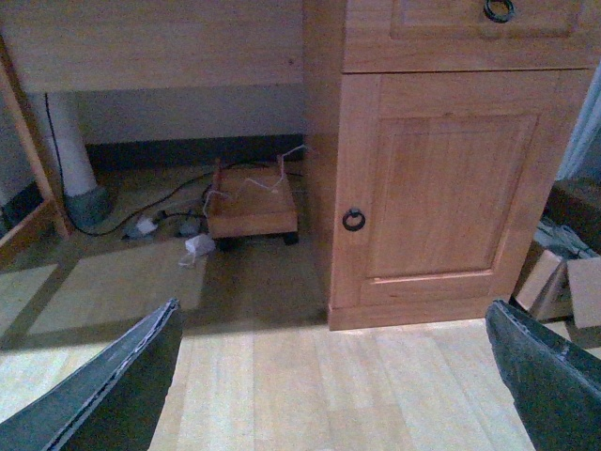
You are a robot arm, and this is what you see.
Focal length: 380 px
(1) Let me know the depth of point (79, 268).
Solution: 42.4 inches.
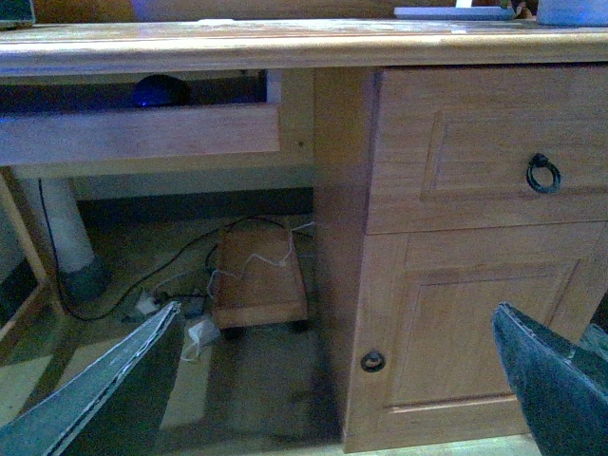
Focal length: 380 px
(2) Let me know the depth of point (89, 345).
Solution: 42.1 inches.
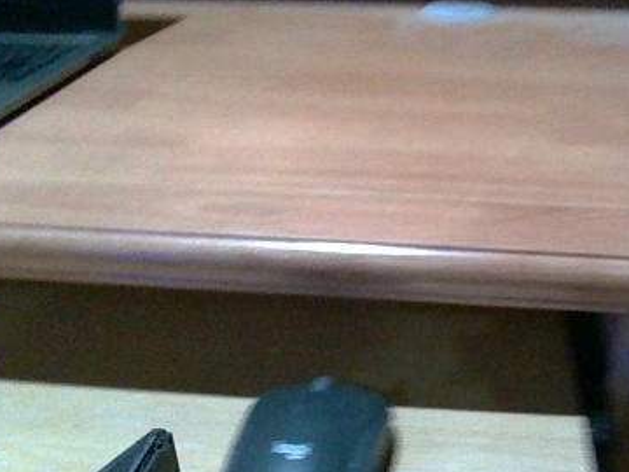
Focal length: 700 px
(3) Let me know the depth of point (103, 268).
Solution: 11.7 inches.
